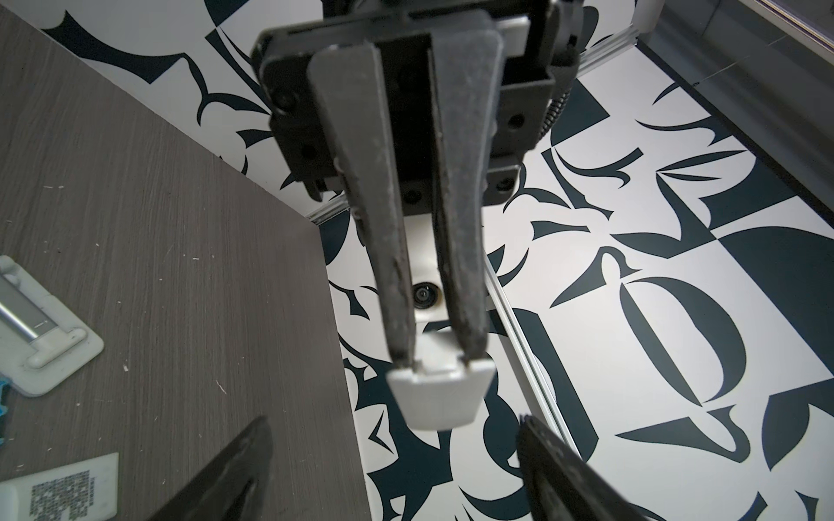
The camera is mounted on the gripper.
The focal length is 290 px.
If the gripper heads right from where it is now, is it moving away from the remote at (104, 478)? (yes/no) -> yes
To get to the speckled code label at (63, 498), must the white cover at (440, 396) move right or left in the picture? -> left
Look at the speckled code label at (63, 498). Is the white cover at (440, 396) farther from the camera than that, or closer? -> closer
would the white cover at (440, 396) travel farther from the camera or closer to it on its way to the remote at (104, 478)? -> farther
